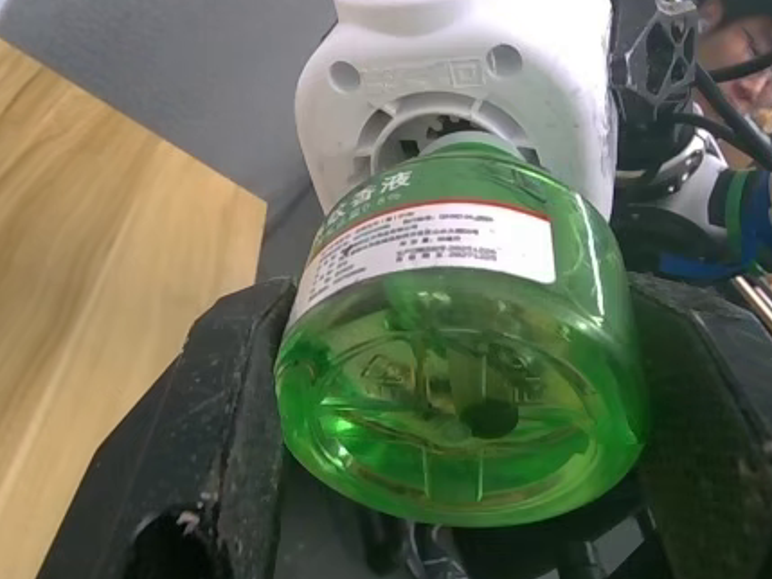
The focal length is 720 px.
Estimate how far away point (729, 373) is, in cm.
6.6
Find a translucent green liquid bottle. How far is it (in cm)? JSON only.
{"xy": [461, 385], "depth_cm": 8.0}
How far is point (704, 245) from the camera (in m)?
0.347
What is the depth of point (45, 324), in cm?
37.5
